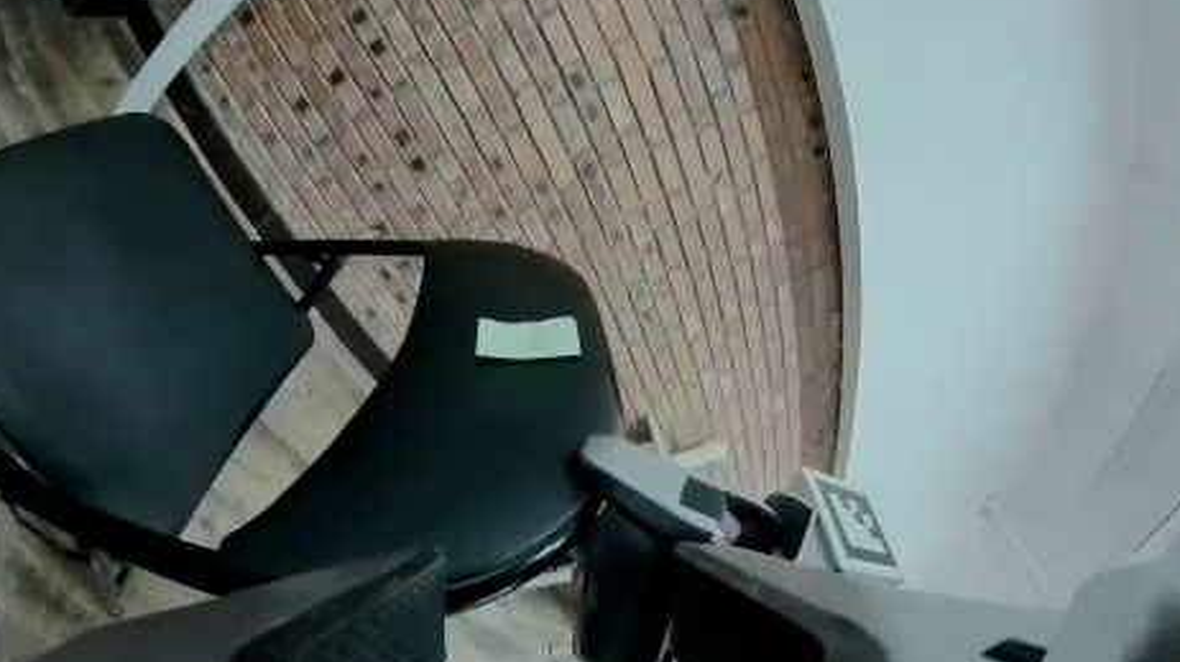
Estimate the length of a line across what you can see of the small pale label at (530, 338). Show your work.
Physical span ≈ 7.4 cm
Edge pixels: (475, 340), (577, 337)
Apparent span = √((577 − 475)² + (340 − 337)²) = 102 px
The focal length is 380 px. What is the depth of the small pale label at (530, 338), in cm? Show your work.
Distance from the camera = focal length × physical span / apparent span = 380 × 7.4 / 102 = 27.6 cm
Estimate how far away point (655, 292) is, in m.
0.988
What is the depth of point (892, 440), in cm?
117.2
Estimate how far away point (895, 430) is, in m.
1.144
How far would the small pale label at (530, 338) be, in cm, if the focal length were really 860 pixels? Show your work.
Distance from the camera = focal length × physical span / apparent span = 860 × 7.4 / 102 = 62.4 cm
